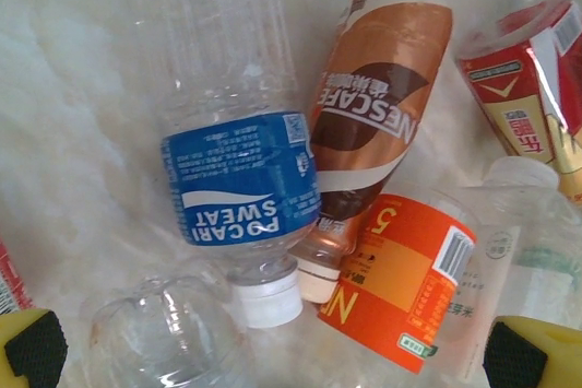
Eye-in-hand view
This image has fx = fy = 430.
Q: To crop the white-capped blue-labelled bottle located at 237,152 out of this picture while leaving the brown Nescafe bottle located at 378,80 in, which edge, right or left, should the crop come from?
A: left
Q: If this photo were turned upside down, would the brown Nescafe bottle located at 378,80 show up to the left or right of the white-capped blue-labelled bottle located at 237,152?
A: left
